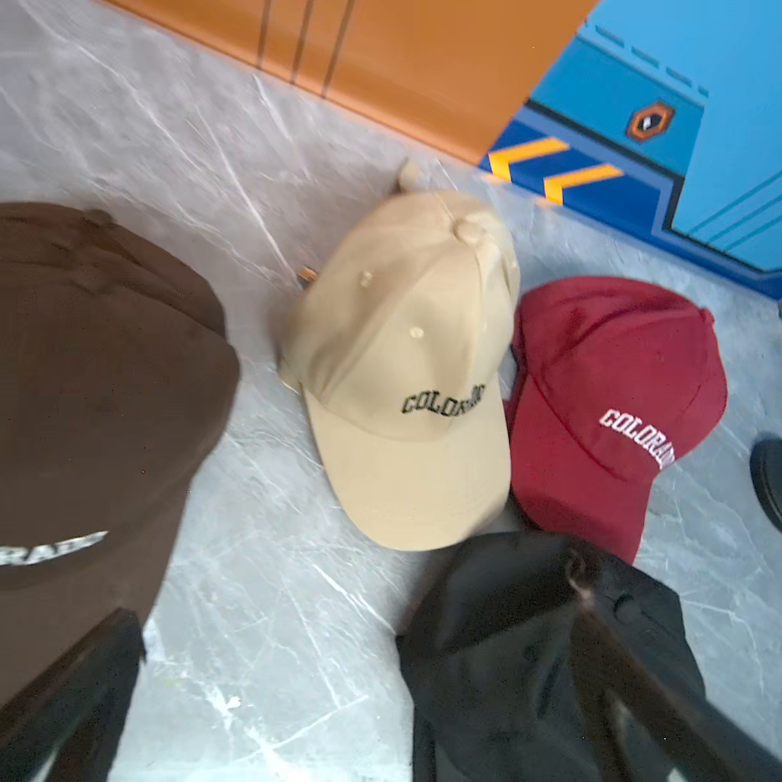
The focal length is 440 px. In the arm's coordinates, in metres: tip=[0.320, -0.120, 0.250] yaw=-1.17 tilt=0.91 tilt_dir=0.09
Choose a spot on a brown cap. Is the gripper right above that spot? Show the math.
Brown cap: pixel (17, 379)
Going straight down, the gripper lands at: (230, 590)
Error right in the picture ≈ -0.107 m
Error up in the picture ≈ 0.078 m
Picture right, in the arm's axes = (cos(yaw), sin(yaw)) = (cos(-1.17), sin(-1.17)) = (0.390, -0.921)
Picture up, in the arm's axes = (-sin(yaw), cos(yaw)) = (0.921, 0.390)
Move = error right * picture right + error up * picture up = -0.107 * (0.390, -0.921) + 0.078 * (0.921, 0.390) = (0.030, 0.129) m
Target = tip + move = (0.320, -0.120) + (0.030, 0.129) = (0.350, 0.009) m
Distance to move = sqrt(0.030^2 + 0.129^2) = 0.132 m
Lined up (within 0.02 m)? 0.132 >= 0.02, so no
